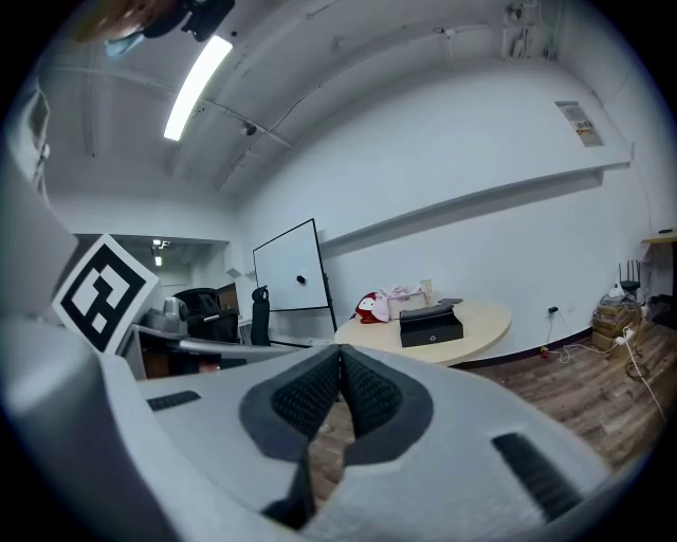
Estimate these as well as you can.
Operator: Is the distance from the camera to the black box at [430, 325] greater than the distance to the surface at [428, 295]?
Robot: No
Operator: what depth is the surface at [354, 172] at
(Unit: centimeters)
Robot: 143.7 cm
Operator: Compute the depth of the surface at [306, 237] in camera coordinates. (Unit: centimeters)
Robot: 158.5 cm
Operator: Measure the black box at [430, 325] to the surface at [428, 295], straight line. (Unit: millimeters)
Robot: 547 mm
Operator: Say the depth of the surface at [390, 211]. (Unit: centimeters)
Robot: 127.5 cm
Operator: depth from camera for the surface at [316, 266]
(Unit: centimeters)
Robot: 152.3 cm
